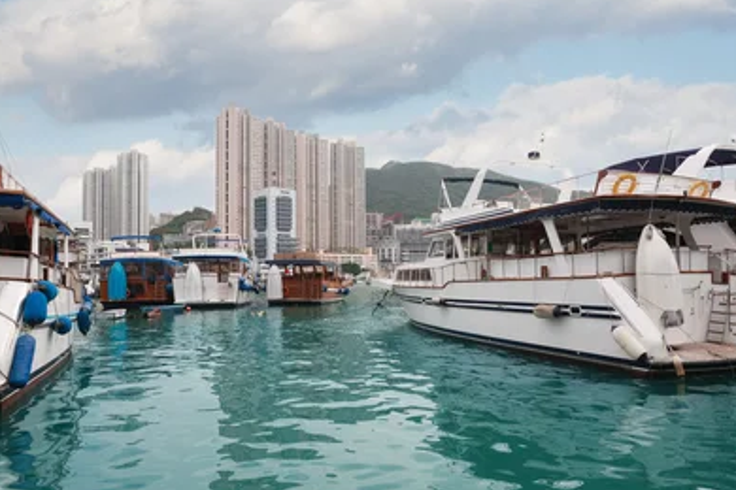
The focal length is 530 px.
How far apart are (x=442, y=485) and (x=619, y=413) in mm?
4197

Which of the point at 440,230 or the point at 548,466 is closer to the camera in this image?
the point at 548,466

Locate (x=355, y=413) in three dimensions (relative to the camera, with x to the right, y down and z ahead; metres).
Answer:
(-0.18, 2.75, 8.54)

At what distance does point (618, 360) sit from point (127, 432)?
963 centimetres

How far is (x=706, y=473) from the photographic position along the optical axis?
221 inches

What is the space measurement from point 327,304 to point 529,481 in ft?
119

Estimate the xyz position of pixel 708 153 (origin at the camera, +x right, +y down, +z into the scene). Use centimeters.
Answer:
(1174, -313, 1786)

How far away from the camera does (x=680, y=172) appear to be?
18246mm

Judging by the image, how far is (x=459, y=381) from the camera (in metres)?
11.0

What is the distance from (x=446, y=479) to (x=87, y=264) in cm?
5146

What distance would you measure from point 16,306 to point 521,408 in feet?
29.0

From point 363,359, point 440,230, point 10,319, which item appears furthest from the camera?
point 440,230

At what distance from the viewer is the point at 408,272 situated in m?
24.7

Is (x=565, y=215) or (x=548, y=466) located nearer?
(x=548, y=466)

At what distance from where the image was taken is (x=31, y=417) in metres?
8.60

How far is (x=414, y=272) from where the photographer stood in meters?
24.2

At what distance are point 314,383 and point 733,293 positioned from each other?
10695 mm

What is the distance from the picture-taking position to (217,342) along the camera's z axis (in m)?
18.5

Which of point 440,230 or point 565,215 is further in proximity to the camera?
point 440,230

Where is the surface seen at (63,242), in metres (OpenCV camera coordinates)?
(-11.54, -0.06, 20.89)

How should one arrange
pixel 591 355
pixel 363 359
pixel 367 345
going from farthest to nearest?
pixel 367 345 > pixel 363 359 > pixel 591 355

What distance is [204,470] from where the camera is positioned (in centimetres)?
611

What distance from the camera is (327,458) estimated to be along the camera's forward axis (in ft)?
20.9
